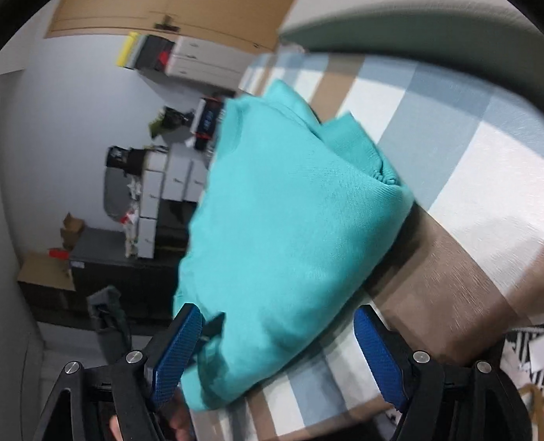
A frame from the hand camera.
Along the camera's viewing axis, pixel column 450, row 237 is 9.2 centimetres out.
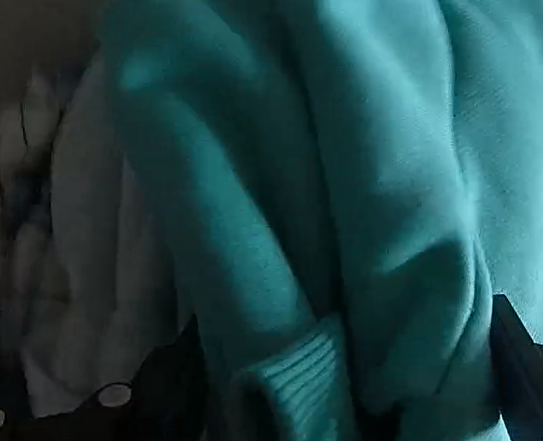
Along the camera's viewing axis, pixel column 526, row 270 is 10.3 centimetres out.
